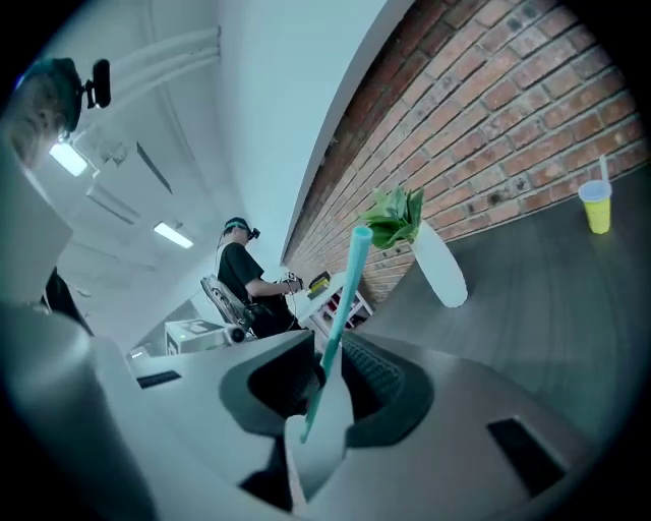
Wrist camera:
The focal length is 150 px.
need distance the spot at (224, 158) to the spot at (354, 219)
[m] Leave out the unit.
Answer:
2.48
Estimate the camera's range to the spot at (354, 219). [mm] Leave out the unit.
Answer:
924
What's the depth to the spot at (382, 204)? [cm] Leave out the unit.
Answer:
31
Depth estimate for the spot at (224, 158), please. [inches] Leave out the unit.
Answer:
77
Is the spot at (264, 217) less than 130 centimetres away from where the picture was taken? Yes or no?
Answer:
no
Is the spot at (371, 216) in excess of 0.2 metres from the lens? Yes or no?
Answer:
yes
